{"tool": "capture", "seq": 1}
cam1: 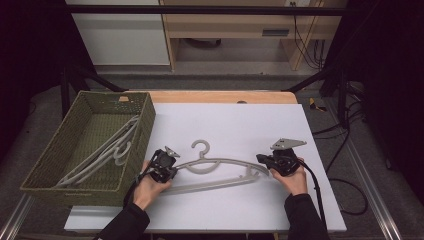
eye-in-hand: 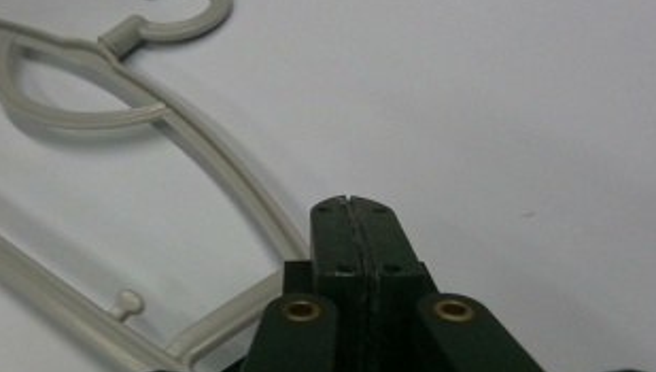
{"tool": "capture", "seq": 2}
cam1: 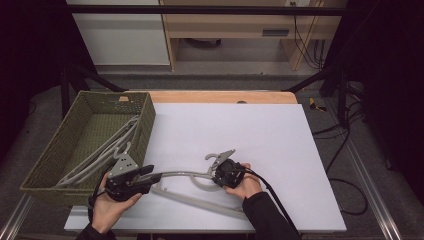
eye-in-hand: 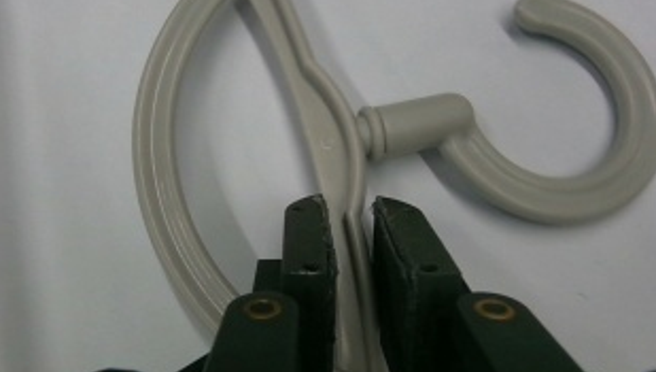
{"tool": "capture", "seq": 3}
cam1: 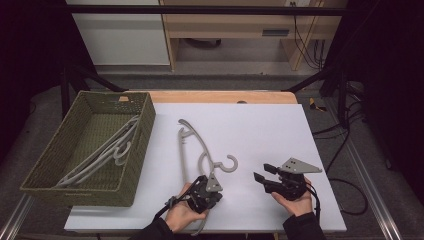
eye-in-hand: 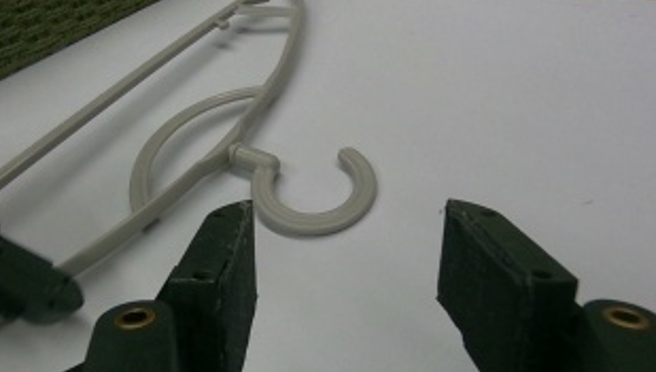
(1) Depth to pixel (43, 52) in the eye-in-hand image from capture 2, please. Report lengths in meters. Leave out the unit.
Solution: 0.127
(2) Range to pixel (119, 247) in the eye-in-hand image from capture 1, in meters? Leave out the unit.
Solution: 0.175
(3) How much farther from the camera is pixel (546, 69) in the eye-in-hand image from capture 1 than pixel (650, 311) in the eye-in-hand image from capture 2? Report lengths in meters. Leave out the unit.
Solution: 0.107
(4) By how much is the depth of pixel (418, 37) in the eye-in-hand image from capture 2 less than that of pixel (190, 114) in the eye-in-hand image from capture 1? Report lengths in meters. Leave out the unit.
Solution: 0.078
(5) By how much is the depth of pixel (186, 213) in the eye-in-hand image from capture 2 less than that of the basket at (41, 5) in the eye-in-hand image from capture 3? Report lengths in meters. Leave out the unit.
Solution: 0.271
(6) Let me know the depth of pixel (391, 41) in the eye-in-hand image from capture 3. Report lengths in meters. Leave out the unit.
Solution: 0.346
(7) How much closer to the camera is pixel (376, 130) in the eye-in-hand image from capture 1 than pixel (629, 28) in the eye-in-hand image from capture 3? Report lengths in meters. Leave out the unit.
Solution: 0.124
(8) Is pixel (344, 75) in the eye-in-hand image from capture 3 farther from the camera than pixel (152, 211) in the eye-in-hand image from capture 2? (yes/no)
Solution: Yes.
